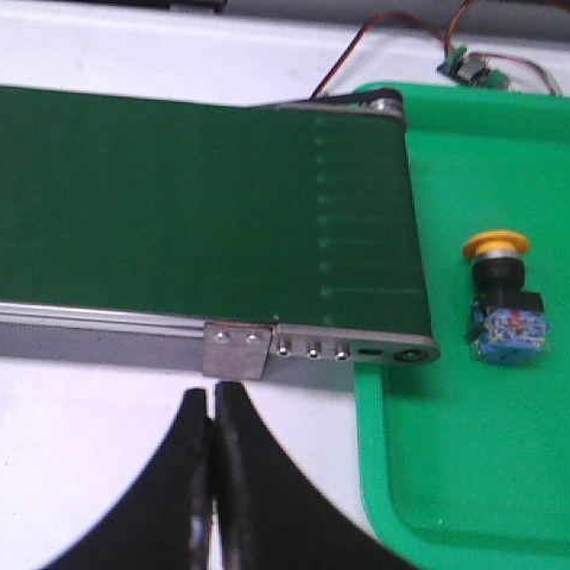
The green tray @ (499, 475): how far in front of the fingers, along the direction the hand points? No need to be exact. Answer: about 15 cm
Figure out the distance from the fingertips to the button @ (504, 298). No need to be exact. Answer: about 26 cm
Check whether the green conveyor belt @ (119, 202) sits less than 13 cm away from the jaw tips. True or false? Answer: false
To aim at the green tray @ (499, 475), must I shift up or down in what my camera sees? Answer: down
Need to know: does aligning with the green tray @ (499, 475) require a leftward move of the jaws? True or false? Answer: false
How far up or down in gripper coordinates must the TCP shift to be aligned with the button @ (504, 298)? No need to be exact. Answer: 5 cm down
